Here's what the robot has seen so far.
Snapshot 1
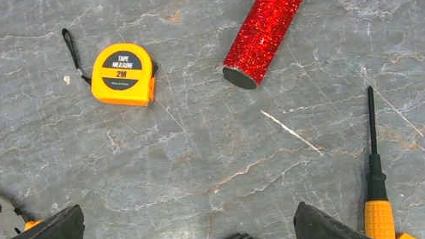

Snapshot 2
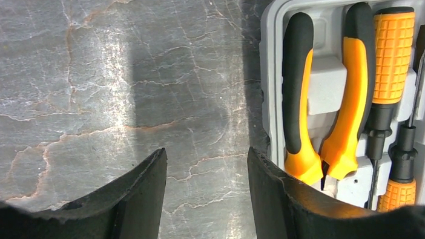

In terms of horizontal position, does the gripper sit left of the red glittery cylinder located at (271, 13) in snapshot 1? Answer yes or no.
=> Yes
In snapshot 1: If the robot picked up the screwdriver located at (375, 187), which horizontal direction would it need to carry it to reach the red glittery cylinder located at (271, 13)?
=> Left
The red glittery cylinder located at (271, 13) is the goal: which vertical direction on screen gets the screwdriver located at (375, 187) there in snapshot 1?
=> Up
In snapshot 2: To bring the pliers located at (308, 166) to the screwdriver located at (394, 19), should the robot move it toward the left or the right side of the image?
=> Right
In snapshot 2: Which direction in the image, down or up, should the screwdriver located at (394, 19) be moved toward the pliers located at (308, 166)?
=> Down
